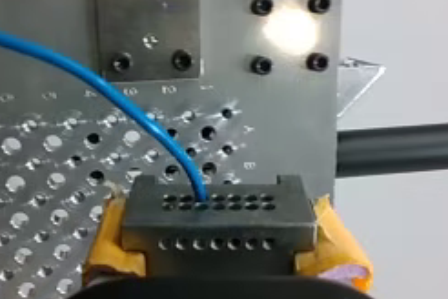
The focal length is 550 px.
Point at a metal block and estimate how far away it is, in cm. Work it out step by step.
Pixel: (235, 234)
Edge pixels: (122, 226), (314, 226)
Size in pixels = 314 - 122 = 192 px
Real size ≈ 4.1 cm
Depth = focal length × real size / size in pixels = 550 × 4.1 / 192 = 11.7 cm
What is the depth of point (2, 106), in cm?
27.1
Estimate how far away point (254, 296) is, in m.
0.084
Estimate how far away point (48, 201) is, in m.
0.286
